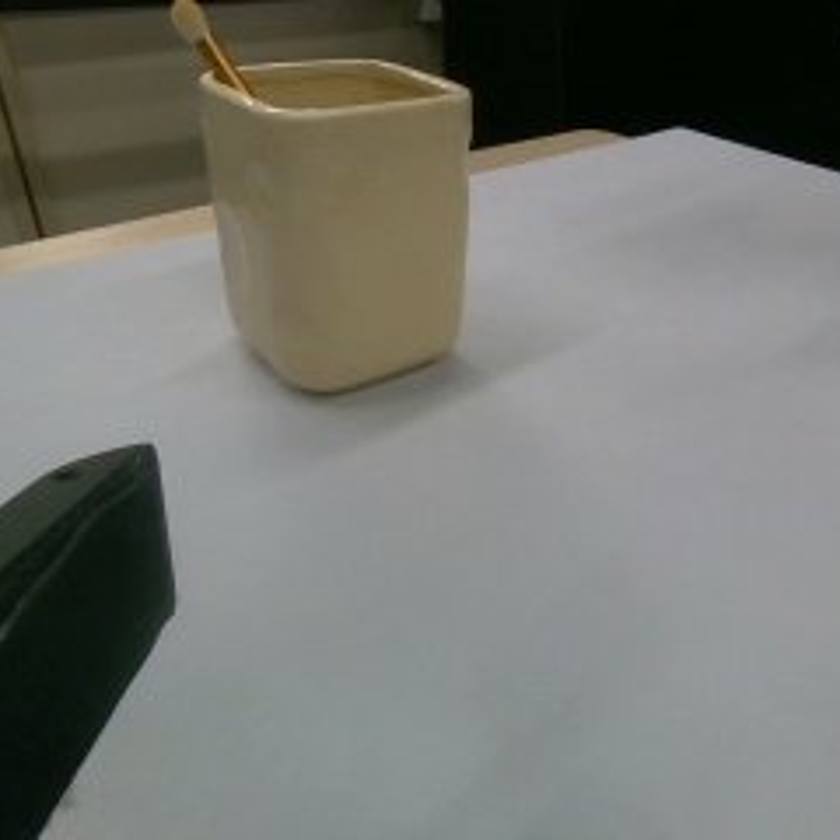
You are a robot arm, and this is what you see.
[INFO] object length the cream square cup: 5.4in
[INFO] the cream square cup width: 3.8in
